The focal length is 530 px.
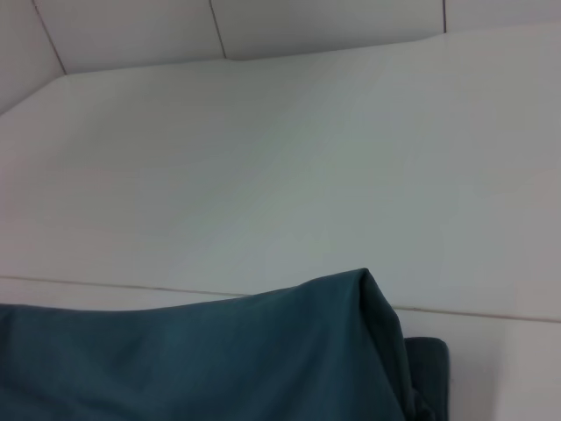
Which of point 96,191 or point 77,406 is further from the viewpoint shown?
point 96,191

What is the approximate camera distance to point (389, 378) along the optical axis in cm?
32.0

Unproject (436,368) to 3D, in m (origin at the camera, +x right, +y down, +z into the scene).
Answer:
(0.096, 0.099, 0.340)

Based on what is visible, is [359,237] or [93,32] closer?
[359,237]

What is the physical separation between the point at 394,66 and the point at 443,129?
22.6cm

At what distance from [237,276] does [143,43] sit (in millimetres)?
735

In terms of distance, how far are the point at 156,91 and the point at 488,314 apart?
0.73m

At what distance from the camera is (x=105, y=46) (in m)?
1.08

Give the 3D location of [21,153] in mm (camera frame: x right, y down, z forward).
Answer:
(-413, -93, 838)

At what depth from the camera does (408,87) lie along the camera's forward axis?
2.359 ft

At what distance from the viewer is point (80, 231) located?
23.49 inches

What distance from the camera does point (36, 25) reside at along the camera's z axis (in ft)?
3.58

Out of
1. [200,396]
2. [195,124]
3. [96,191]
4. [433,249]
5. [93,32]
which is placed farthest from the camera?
[93,32]

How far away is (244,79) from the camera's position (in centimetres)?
89.4

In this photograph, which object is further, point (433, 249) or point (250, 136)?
point (250, 136)

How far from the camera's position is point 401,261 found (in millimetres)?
437

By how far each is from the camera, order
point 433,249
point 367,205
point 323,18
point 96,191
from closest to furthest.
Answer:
point 433,249, point 367,205, point 96,191, point 323,18

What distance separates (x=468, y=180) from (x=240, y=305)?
25.0cm

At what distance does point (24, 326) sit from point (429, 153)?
0.43m

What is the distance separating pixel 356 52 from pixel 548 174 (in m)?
0.47

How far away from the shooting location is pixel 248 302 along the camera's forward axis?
0.43m

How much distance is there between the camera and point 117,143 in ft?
2.57

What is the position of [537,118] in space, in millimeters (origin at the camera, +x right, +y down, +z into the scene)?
(270, -101, 576)
